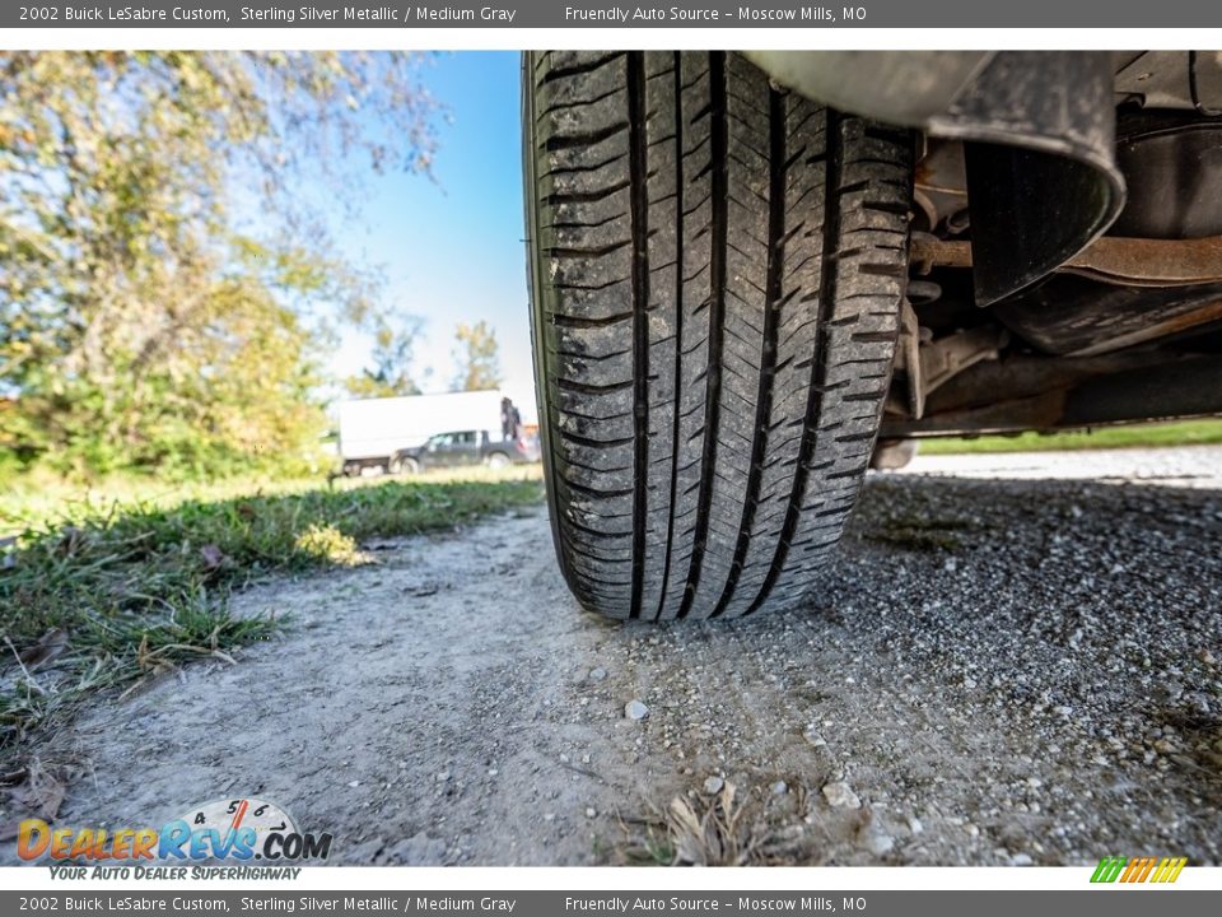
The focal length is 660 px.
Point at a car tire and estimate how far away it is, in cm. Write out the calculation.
Position in the image: (707, 322)
Edge pixels: (703, 55), (710, 617)
Apparent size = sqrt((710 - 703)^2 + (617 - 55)^2) = 562 px
True size: about 35.0 cm
Distance = focal length * true size / apparent size = 660 * 35.0 / 562 = 41.1 cm
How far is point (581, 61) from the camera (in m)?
0.367
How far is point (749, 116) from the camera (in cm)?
37.3
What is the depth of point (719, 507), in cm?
47.2
